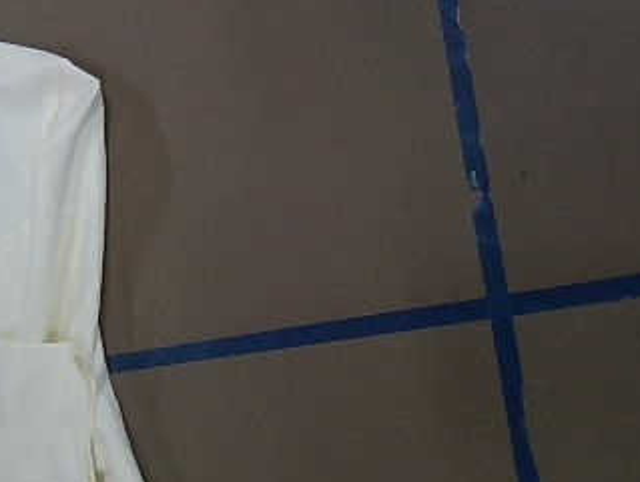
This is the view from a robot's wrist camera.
Along the viewing direction, how far away is the point at (410,165)?
(a) 0.165 m
(b) 0.441 m
(c) 0.270 m

(b) 0.441 m

Estimate the camera's range to the point at (416,366).
(a) 0.235 m
(b) 0.810 m
(c) 0.127 m
(d) 0.437 m

(d) 0.437 m

Measure how far the point at (442,430) and the point at (494,450) are from each other.
(a) 0.012 m
(b) 0.025 m

(b) 0.025 m

From this vantage point, how far off is the point at (356,183)?
(a) 0.451 m
(b) 0.245 m

(a) 0.451 m

Which one is more distant from the lens: the point at (113,324) or the point at (442,430)?
(a) the point at (442,430)
(b) the point at (113,324)

(b) the point at (113,324)

In this picture, how far from the camera is the point at (107,117)?
(a) 0.128 m
(b) 0.506 m
(c) 0.254 m

(b) 0.506 m

